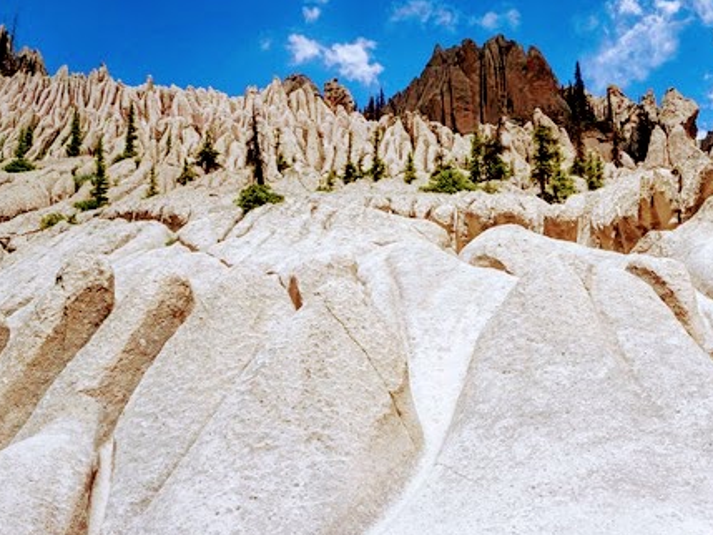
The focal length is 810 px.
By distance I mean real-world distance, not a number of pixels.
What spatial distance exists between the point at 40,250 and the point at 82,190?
120 ft

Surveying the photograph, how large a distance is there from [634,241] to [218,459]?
2196 cm

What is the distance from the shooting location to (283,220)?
35.4 metres

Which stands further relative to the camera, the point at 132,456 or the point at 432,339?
the point at 432,339

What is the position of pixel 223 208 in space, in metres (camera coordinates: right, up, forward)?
(-7.16, 3.15, 42.74)

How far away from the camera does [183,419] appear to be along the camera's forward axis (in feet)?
49.7

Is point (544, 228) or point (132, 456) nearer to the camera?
point (132, 456)

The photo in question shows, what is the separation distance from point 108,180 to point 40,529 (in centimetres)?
6384

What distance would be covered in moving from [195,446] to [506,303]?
24.0 feet

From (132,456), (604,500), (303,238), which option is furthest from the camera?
(303,238)

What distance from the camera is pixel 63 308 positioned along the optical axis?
60.0ft

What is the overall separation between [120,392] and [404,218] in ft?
73.2

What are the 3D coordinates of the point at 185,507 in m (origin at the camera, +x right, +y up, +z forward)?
(-2.68, -3.73, 12.45)

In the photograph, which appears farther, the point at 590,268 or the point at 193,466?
the point at 590,268

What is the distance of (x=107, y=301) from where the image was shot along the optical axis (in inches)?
749

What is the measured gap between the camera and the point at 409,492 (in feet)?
44.8

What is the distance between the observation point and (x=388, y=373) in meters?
15.4

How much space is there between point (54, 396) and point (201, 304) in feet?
12.2

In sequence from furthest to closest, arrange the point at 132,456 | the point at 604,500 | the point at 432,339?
the point at 432,339 → the point at 132,456 → the point at 604,500

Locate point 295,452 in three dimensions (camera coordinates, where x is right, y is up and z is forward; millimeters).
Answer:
(-1022, -2974, 13082)

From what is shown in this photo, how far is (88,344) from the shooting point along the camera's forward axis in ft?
57.8

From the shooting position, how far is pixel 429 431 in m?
15.4

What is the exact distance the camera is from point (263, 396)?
14008 millimetres
